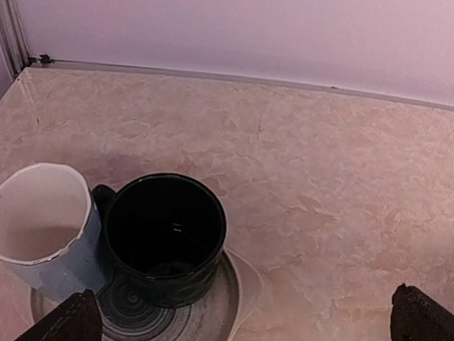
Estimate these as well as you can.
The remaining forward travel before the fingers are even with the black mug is seven inches.
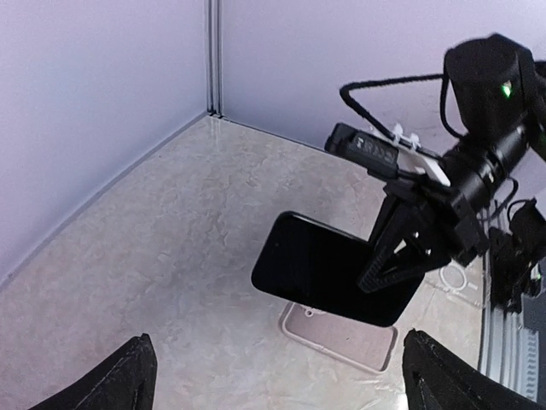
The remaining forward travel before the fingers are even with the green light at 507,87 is four inches.
